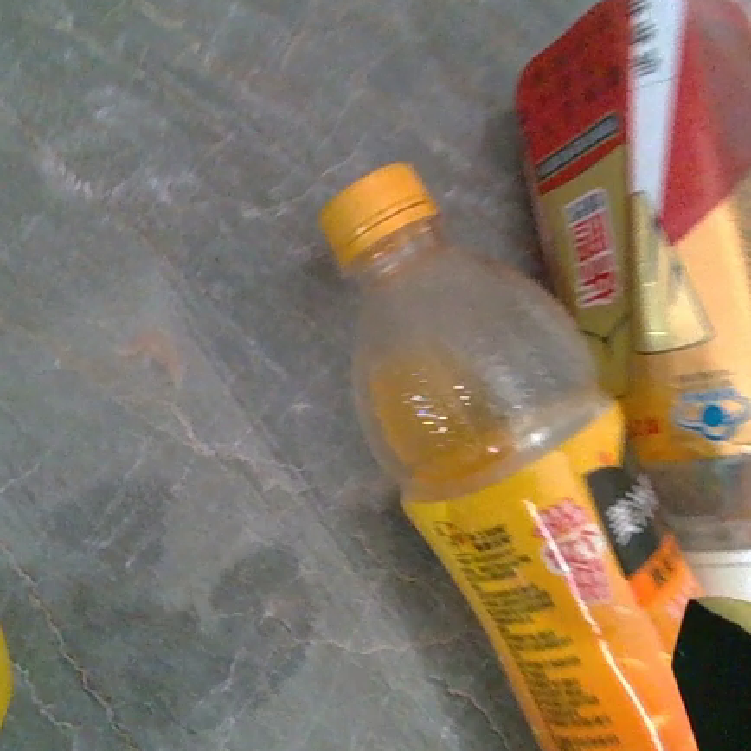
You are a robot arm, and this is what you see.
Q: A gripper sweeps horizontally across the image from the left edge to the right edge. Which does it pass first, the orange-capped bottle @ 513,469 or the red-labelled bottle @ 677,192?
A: the orange-capped bottle
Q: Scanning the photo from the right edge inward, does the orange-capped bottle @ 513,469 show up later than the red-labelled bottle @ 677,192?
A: yes
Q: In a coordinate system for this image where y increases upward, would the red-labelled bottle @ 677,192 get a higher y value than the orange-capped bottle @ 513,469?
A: yes
